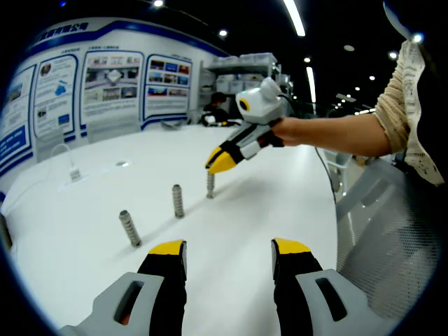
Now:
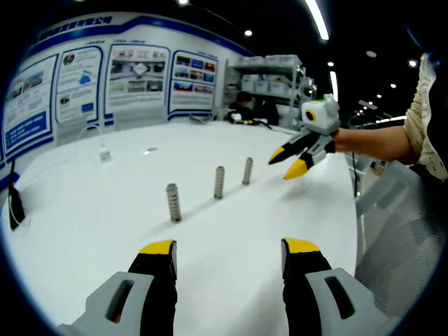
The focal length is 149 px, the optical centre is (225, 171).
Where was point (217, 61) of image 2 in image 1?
[191, 64]
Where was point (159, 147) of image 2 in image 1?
[129, 160]
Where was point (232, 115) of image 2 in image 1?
[206, 117]
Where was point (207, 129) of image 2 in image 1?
[179, 134]
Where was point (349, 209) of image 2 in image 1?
[328, 213]
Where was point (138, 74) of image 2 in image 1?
[112, 81]
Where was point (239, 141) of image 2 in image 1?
[211, 145]
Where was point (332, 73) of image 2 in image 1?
[308, 68]
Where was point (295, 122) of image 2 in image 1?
hidden
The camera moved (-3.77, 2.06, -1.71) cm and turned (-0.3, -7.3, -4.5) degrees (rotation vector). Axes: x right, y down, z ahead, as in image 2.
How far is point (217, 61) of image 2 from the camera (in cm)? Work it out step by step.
In image 1: (191, 64)
Lens distortion: too large to triangulate
Depth by eye ≈ 228.5 cm
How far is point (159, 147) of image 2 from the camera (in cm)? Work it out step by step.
In image 1: (129, 160)
Lens distortion: too large to triangulate
Depth by eye ≈ 49.1 cm
